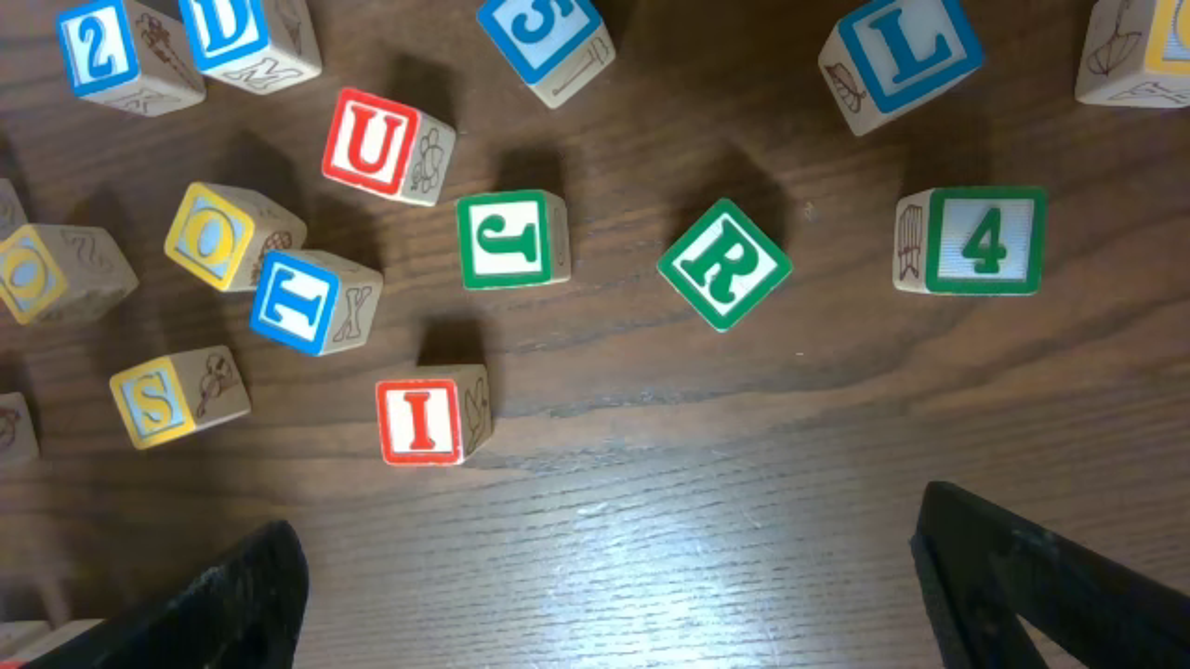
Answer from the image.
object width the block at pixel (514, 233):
35 mm.
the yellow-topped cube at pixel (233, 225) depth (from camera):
210 mm.
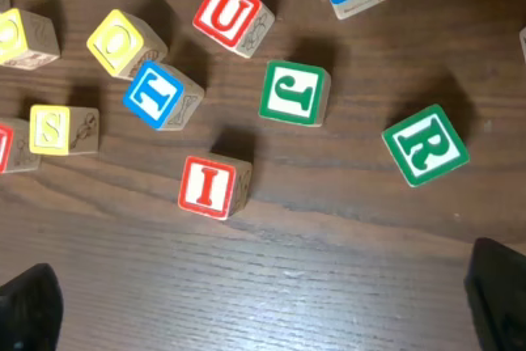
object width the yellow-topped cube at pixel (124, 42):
36 mm.
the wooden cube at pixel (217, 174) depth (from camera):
229 mm.
